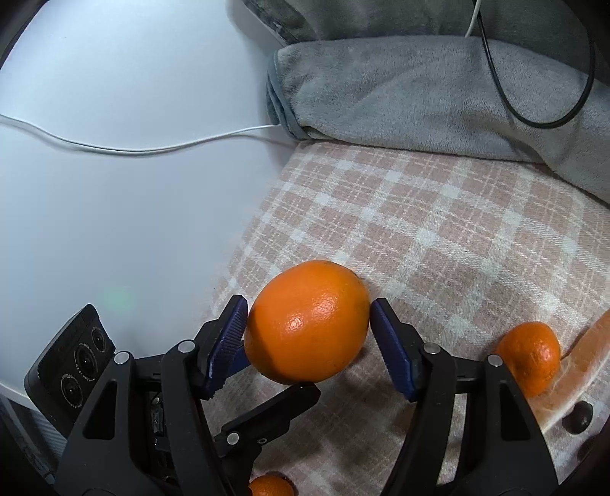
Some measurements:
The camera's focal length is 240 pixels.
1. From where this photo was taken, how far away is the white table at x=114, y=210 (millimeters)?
About 158 mm from the camera.
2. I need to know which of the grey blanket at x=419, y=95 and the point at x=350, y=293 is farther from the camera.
I think the grey blanket at x=419, y=95.
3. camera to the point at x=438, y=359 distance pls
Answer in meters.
The camera is 0.063 m from the point at x=438, y=359.
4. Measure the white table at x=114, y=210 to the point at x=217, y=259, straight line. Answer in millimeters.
I'd say 124 mm.
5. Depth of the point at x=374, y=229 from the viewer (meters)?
I'd say 0.143 m.
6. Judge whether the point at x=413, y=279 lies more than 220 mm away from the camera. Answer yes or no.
no
